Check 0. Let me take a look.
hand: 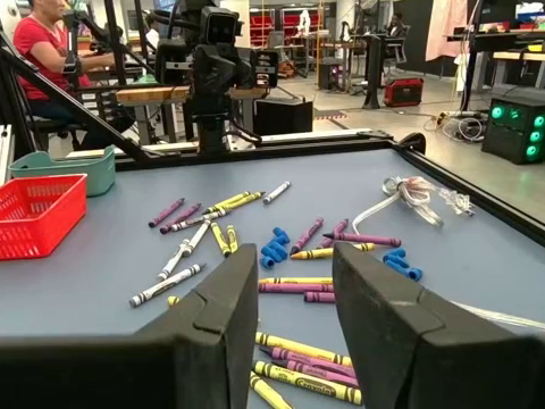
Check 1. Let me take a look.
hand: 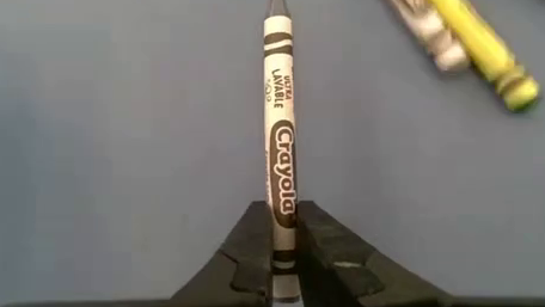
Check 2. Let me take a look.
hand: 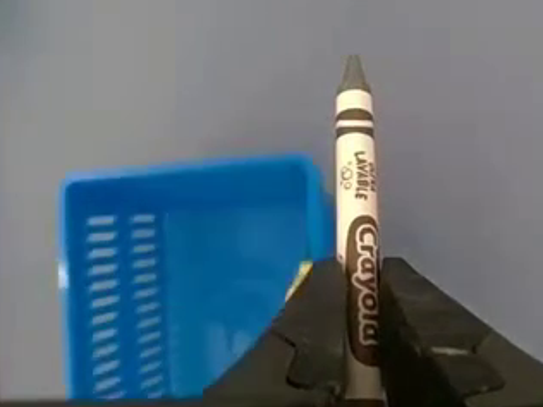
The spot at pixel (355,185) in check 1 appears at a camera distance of 129 mm.
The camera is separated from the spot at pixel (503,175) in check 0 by 2693 mm.
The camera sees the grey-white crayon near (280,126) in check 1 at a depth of 105 mm.
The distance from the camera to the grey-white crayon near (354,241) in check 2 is 109 mm.
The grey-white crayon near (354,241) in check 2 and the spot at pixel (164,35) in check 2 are 209 mm apart.
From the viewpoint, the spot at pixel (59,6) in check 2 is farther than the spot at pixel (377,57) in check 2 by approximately 72 mm.
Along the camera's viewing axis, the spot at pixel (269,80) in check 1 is 108 mm out.
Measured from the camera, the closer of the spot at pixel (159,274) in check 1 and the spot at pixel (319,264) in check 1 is the spot at pixel (319,264) in check 1.
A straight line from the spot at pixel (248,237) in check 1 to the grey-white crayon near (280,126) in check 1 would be 35 mm long.
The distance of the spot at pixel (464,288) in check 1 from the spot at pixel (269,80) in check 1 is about 86 mm.
